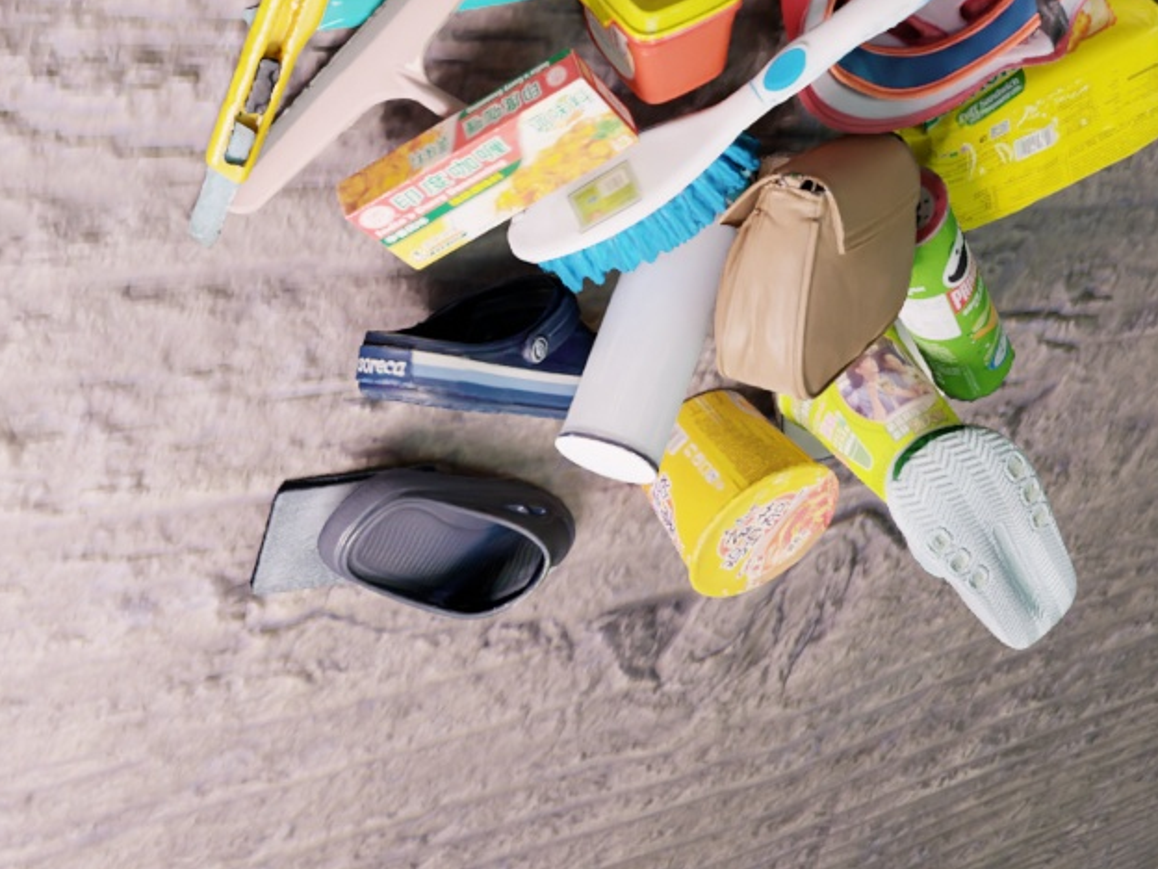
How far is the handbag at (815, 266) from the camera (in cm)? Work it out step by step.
Edge pixels: (815, 146), (815, 397)
Physical span across the view ≈ 15.7 cm
Span in the image = 397 − 146 = 251 px
Focal length ≈ 1700 px
Distance from the camera = focal length × physical span ÷ span in the image = 1700 × 15.7 ÷ 251 = 106.3 cm
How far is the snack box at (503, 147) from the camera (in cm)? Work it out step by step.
Edge pixels: (367, 235), (613, 92)
Physical span across the view ≈ 16.0 cm
Span in the image = √((613 − 367)² + (235 − 92)²) = 285 px
Distance from the camera = focal length × physical span ÷ span in the image = 1700 × 16.0 ÷ 285 = 95.4 cm
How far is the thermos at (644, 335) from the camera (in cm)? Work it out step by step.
Edge pixels: (713, 216), (612, 480)
Physical span across the view ≈ 18.0 cm
Span in the image = √((713 − 612)² + (480 − 216)²) = 283 px
Distance from the camera = focal length × physical span ÷ span in the image = 1700 × 18.0 ÷ 283 = 108.1 cm
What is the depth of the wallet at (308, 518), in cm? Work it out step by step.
Edge pixels: (251, 591), (427, 466)
Physical span across the view ≈ 14.9 cm
Span in the image = √((427 − 251)² + (591 − 466)²) = 216 px
Distance from the camera = focal length × physical span ÷ span in the image = 1700 × 14.9 ÷ 216 = 117.3 cm
